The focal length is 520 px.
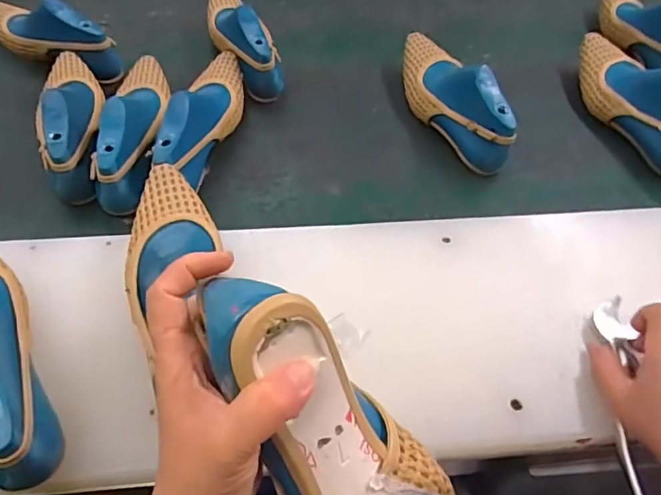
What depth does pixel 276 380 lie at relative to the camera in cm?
22.8

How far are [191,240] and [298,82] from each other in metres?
0.390

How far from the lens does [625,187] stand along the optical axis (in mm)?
638

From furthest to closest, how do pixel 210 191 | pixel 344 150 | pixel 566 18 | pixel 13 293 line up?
pixel 566 18, pixel 344 150, pixel 210 191, pixel 13 293

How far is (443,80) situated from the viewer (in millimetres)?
658

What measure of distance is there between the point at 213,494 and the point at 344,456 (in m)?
0.068

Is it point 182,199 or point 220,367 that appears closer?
point 220,367

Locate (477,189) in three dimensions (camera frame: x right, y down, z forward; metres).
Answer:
(0.183, -0.072, 0.645)

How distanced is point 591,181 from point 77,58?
689mm

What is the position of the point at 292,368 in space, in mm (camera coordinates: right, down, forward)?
(-17, 56, 239)

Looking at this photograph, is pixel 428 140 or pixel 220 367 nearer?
pixel 220 367

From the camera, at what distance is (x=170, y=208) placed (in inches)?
18.58

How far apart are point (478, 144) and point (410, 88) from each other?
0.145 m

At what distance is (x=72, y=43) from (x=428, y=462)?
0.697 metres

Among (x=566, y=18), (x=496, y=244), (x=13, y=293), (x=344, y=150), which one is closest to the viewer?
(x=13, y=293)

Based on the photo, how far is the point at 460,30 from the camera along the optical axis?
865 mm

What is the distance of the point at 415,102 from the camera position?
70.3 cm

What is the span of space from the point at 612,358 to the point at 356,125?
42.7 centimetres

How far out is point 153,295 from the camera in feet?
0.845

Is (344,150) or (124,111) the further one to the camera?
(344,150)

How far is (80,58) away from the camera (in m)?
0.703

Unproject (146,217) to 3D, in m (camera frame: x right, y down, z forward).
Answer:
(-0.167, -0.027, 0.470)

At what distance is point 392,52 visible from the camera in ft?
2.580
